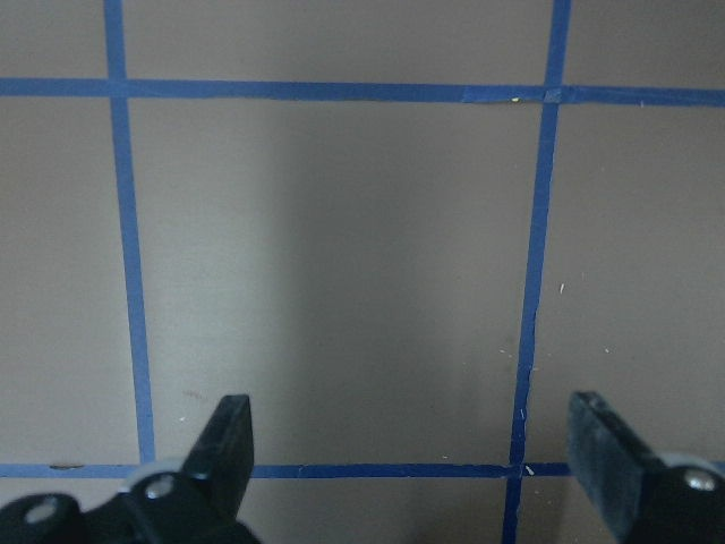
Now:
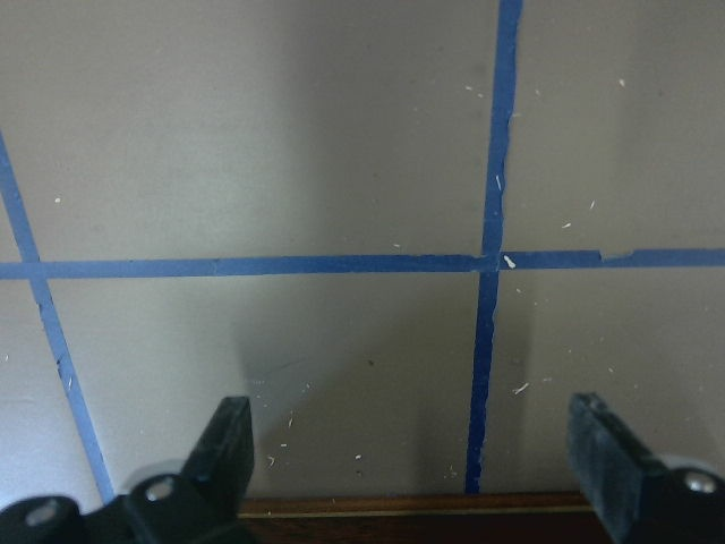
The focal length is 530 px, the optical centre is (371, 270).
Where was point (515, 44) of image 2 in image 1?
[535, 323]
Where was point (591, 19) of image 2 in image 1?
[585, 309]
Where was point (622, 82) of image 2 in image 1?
[607, 348]
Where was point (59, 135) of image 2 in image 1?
[196, 370]
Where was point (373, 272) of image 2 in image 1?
[425, 476]
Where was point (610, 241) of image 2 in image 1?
hidden
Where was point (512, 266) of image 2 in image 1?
[532, 473]
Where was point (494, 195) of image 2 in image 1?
[519, 421]
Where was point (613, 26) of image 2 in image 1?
[600, 314]
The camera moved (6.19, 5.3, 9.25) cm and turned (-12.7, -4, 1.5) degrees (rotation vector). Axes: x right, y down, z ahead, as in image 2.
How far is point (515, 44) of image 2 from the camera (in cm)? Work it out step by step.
Same point in image 1: (535, 323)
Lens distortion: small
Without the rotation = (535, 323) rotated by (12.7, 4, -1.5) degrees = (577, 200)
Shift in y = 200 - 44 = 156 px
Pixels from centre = 200 - 270 = -70 px
Depth = (focal length · move down - pixels from centre · move ahead) / shift = (530 · 5.3 - (-70) · 9.25) / 156 = (2809 - (-647.5)) / 156 = 3456.5 / 156 = 22.2 cm
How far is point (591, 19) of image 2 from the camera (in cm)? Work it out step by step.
Same point in image 1: (585, 309)
Lens distortion: small
Without the rotation = (585, 309) rotated by (12.7, 4, -1.5) degrees = (631, 184)
Shift in y = 184 - 19 = 165 px
Pixels from centre = 184 - 270 = -86 px
Depth = (focal length · move down - pixels from centre · move ahead) / shift = (530 · 5.3 - (-86) · 9.25) / 165 = (2809 - (-795.5)) / 165 = 3604.5 / 165 = 21.8 cm
